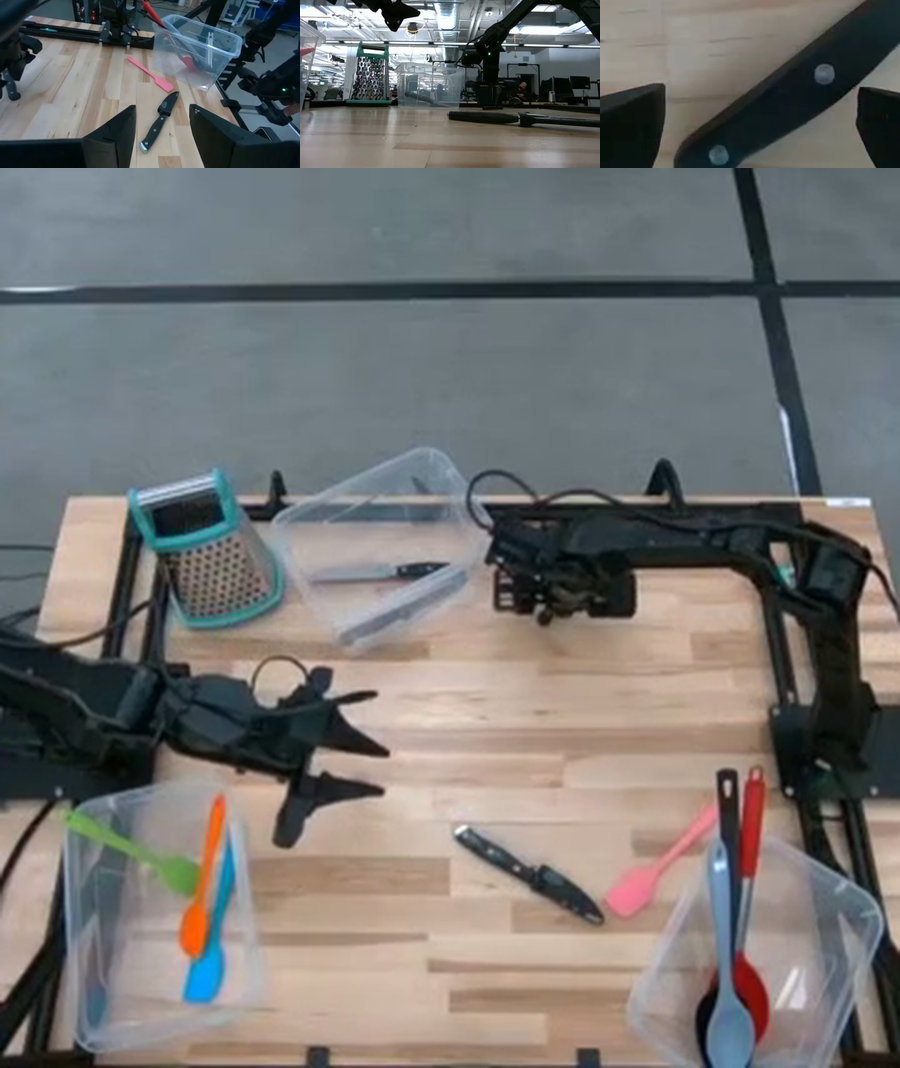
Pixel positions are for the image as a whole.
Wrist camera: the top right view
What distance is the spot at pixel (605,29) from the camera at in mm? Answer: 116 mm
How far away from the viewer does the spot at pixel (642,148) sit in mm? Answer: 90 mm
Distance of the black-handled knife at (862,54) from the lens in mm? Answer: 110 mm
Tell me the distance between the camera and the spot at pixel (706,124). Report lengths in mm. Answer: 119 mm
